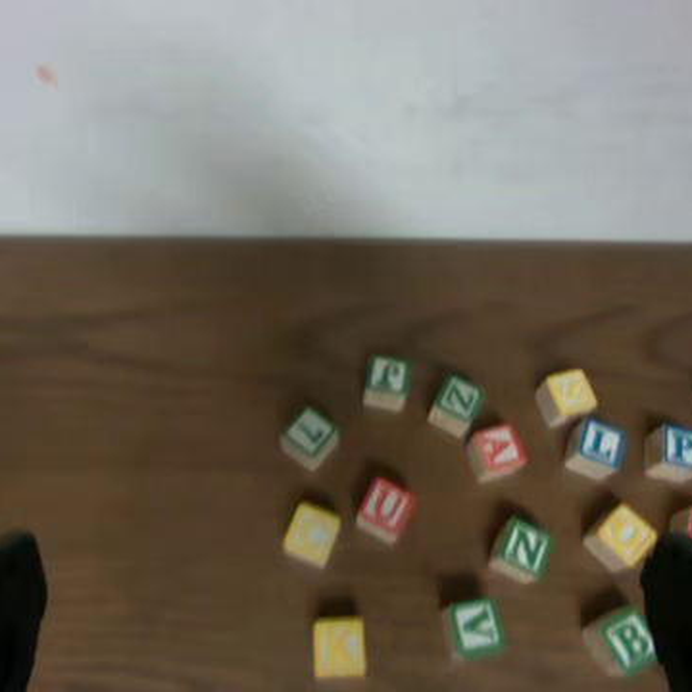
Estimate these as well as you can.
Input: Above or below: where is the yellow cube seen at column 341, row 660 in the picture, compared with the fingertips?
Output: below
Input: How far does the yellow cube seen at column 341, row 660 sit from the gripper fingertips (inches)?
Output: 12.6 in
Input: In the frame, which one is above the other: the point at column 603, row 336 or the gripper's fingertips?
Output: the point at column 603, row 336
